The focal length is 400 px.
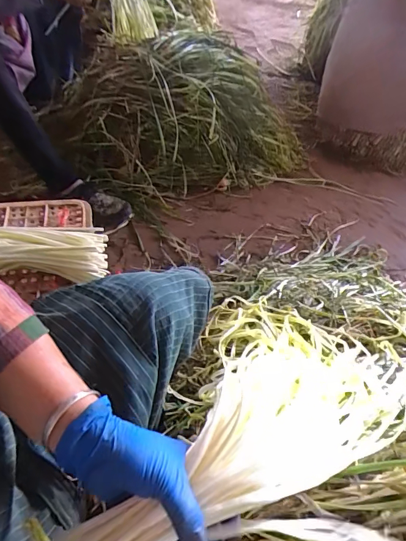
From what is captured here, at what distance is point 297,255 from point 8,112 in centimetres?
85.1

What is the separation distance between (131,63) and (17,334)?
37.59 inches

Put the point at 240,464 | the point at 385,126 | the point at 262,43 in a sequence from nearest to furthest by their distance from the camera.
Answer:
the point at 240,464, the point at 385,126, the point at 262,43

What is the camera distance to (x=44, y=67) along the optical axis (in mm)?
1348

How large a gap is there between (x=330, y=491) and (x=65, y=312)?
351mm

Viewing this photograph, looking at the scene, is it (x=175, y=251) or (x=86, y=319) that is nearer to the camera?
(x=86, y=319)

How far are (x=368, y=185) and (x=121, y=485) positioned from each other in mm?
1307

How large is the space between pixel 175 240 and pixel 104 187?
0.283m

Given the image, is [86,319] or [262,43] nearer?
[86,319]

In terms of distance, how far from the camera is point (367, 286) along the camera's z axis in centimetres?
81.4

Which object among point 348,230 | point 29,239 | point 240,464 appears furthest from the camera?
point 348,230

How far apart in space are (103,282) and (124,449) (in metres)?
0.231

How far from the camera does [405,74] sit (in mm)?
1452

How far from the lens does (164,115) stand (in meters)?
1.153

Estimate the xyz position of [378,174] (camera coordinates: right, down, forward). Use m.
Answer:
(0.629, -0.342, 1.414)

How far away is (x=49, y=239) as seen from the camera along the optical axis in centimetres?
66.6

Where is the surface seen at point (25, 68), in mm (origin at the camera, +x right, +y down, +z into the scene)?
(-522, -596, 1166)

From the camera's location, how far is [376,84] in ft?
5.016

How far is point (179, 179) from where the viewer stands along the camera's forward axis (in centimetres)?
125.1

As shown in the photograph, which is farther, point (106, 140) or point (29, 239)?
point (106, 140)

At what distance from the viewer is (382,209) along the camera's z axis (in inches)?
49.88

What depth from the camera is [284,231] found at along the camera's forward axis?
1.201m

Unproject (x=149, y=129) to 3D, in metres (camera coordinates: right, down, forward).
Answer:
(-0.159, -0.421, 1.174)
